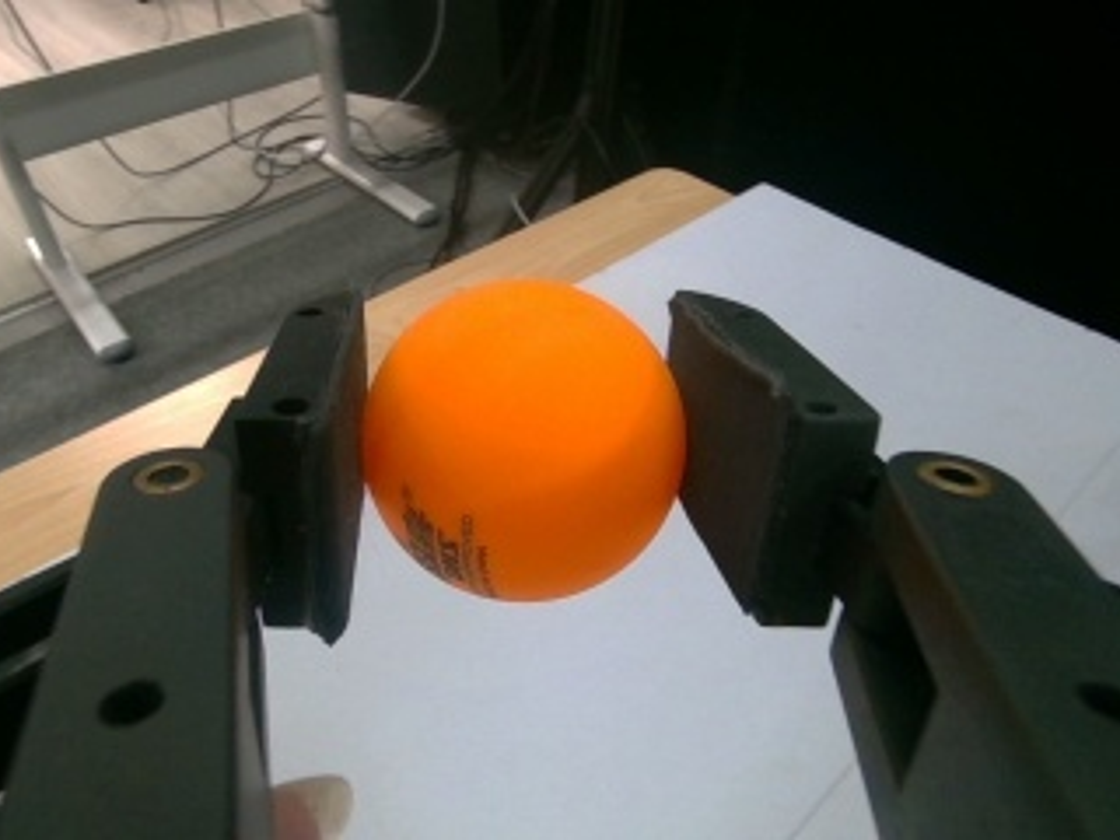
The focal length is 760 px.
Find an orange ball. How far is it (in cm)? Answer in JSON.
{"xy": [523, 428], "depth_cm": 9.7}
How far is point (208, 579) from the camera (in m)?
0.06
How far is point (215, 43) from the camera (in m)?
1.67
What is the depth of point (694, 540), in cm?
37.4
